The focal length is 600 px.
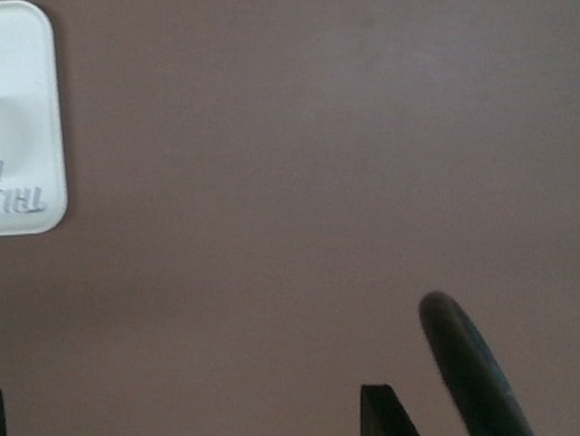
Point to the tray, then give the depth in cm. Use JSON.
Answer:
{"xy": [2, 56], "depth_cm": 53.5}

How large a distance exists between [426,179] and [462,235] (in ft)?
0.22

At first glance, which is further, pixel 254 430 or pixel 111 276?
pixel 254 430

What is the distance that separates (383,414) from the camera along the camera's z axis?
13.6cm

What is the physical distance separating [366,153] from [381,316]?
16.3 centimetres

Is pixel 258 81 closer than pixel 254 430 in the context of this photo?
Yes

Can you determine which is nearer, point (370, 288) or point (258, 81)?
point (258, 81)

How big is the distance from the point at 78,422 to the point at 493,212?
1.517ft

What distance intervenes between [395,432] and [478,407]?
0.059 ft

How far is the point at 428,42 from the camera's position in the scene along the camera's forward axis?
0.58 meters

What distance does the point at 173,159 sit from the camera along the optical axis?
0.57 m

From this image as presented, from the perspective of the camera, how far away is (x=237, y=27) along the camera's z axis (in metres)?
0.56

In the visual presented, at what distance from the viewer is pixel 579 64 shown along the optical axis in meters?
0.61

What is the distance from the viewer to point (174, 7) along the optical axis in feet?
1.81

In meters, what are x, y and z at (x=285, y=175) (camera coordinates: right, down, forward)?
(-0.006, -0.042, 0.587)

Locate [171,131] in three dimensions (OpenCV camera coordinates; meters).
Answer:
(-0.114, -0.083, 0.568)

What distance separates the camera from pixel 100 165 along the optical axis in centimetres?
56.4

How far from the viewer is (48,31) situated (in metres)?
0.54
